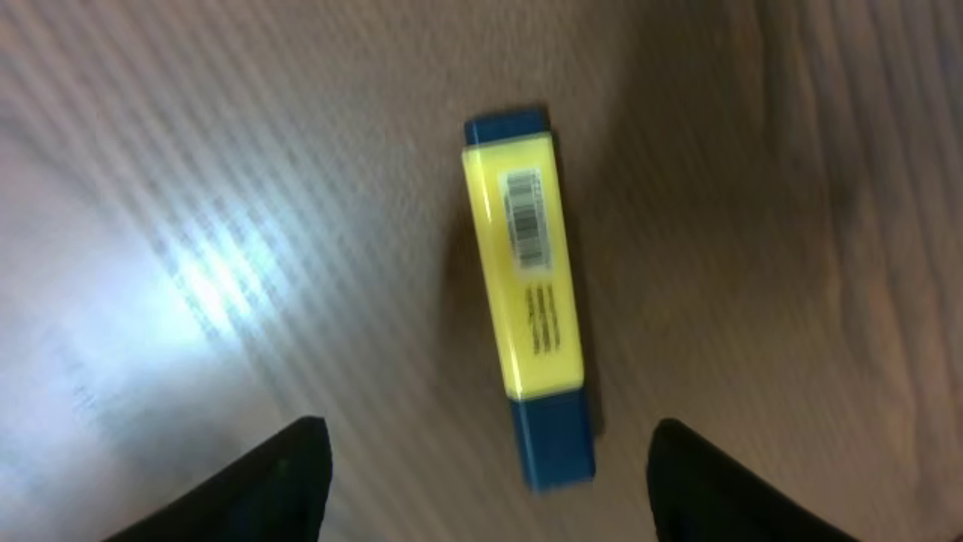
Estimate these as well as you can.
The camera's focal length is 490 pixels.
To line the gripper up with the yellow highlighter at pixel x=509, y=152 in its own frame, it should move 0.7 cm to the right and 4.3 cm up.
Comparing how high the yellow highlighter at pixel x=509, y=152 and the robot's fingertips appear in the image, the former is higher.
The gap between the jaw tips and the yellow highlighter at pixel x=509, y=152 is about 7.5 cm.
